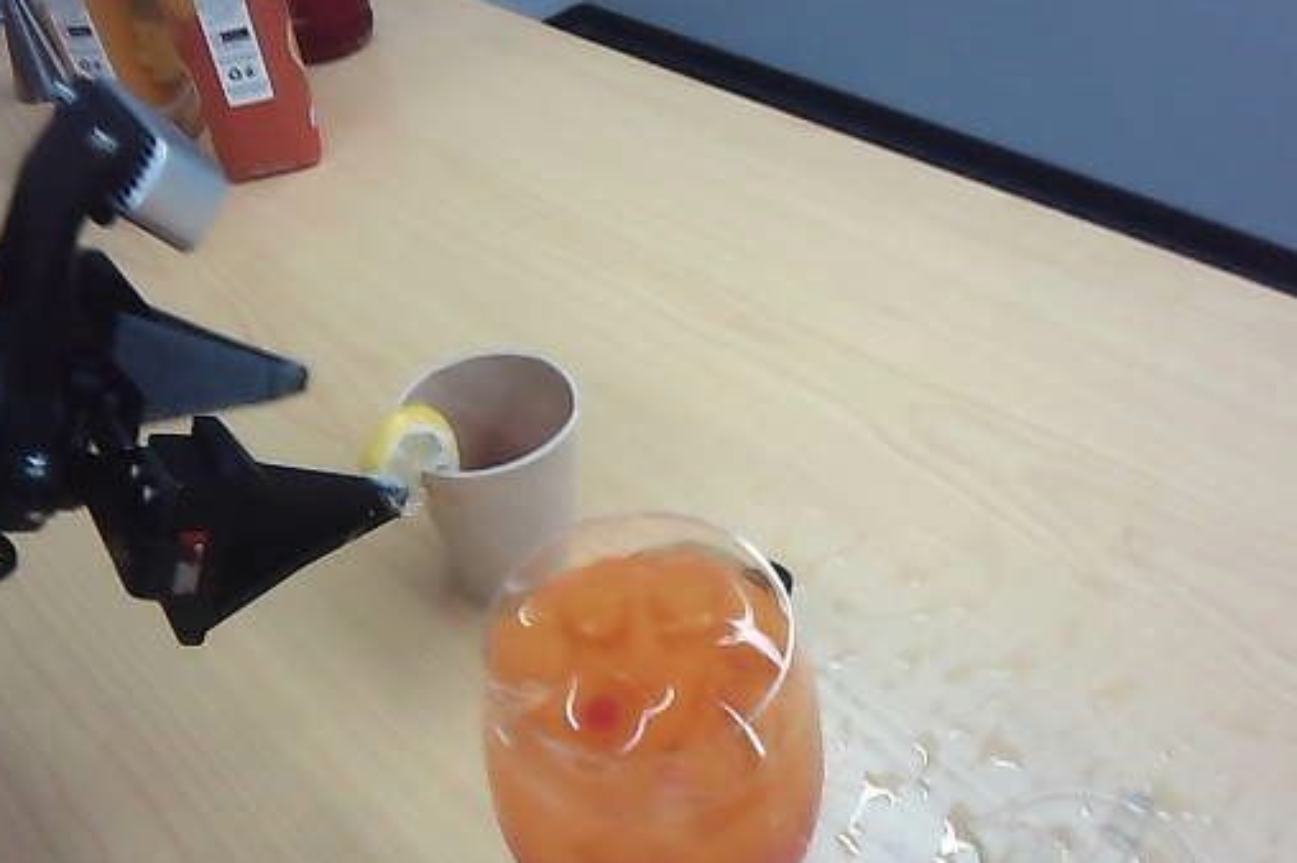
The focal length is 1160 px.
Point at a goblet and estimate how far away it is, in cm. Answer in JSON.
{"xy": [652, 736], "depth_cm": 23.2}
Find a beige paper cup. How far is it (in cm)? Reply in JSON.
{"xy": [506, 486], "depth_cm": 43.1}
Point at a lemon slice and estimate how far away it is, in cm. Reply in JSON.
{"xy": [417, 437], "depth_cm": 43.1}
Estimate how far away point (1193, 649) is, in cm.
45.3
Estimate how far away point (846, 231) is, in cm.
67.5
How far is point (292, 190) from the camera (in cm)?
77.7
